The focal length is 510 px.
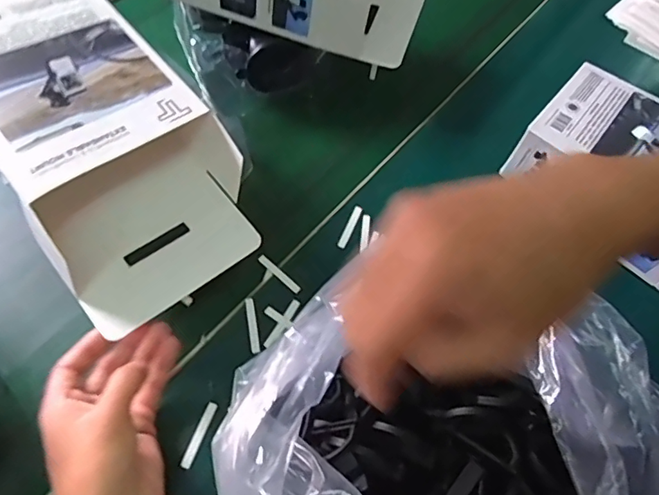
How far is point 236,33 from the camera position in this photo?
0.520 m

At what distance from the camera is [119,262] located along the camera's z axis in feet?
1.248

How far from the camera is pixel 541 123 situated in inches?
17.78

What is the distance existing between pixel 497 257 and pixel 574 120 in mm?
349

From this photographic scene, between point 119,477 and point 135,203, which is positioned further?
point 135,203

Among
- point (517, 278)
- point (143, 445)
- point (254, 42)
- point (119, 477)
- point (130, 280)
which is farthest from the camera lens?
point (254, 42)

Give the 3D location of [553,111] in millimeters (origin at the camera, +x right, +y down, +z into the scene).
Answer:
(210, -127, 460)

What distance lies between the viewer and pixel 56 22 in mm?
383

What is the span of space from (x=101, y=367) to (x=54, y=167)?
0.145 metres

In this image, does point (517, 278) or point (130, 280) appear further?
point (130, 280)

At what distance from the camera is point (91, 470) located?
0.305 meters

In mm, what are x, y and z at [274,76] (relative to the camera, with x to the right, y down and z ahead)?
(-57, -182, 536)

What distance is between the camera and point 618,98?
479 mm

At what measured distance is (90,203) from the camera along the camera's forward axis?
0.376 m

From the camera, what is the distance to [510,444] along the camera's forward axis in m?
0.317

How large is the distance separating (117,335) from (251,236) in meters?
0.117

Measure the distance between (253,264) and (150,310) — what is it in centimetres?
10.1

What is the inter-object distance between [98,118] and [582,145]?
39.5cm

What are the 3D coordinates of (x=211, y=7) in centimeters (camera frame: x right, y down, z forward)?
(-11.8, -24.1, 50.7)

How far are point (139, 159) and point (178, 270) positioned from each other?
0.090m

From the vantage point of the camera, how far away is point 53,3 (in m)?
0.394

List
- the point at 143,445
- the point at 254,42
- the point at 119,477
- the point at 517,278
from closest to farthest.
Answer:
the point at 517,278, the point at 119,477, the point at 143,445, the point at 254,42

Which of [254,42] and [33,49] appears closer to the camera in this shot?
[33,49]
